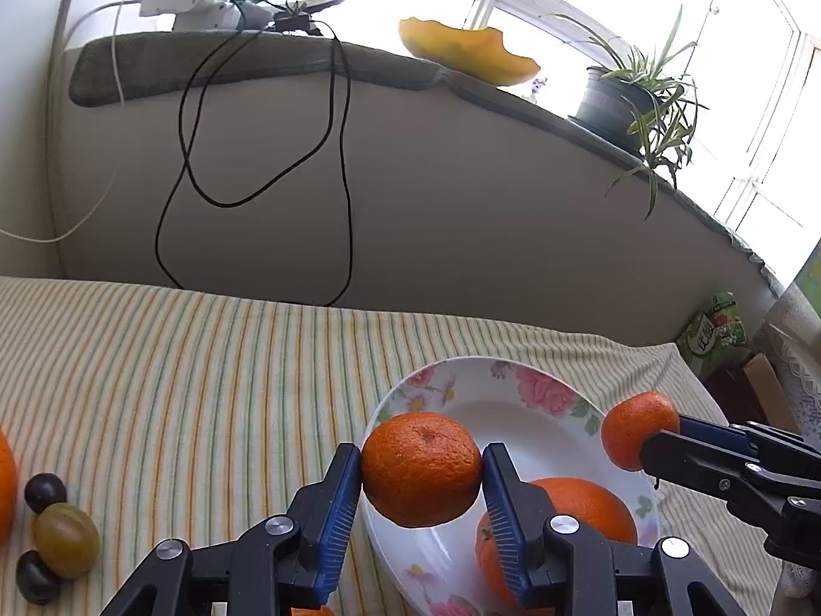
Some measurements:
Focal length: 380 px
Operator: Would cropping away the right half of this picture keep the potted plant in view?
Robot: no
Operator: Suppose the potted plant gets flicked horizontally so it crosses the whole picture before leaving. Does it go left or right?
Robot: left
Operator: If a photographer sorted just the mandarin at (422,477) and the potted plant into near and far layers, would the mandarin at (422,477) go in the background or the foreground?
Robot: the foreground
